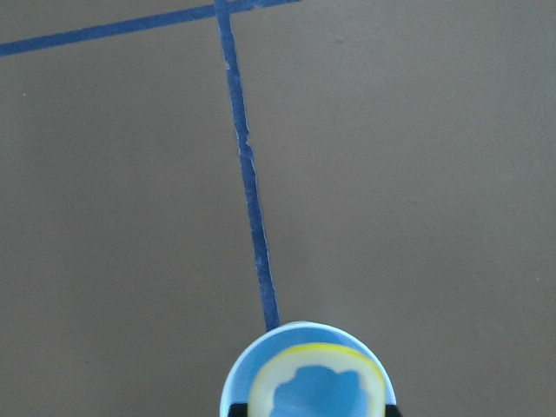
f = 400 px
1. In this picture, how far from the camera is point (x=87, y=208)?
0.276 metres
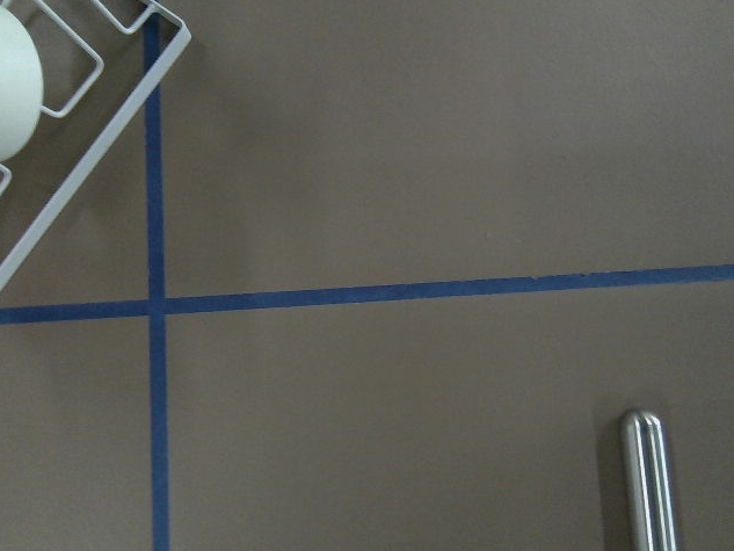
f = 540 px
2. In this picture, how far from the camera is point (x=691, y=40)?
0.357 metres
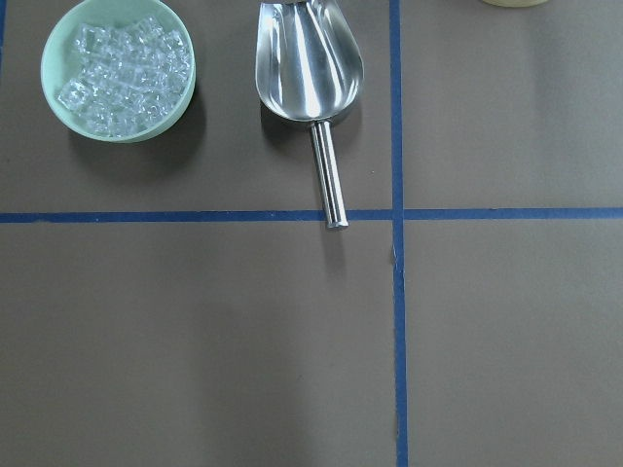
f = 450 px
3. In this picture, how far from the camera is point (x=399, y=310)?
0.415 metres
